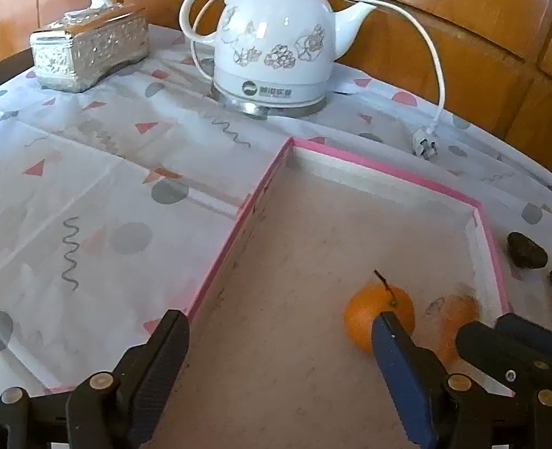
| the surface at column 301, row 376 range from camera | 0.162 metres. |
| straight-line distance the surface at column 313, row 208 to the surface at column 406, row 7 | 0.358 metres. |
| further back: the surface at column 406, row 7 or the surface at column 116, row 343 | The surface at column 406, row 7. |
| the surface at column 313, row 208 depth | 0.259 metres. |
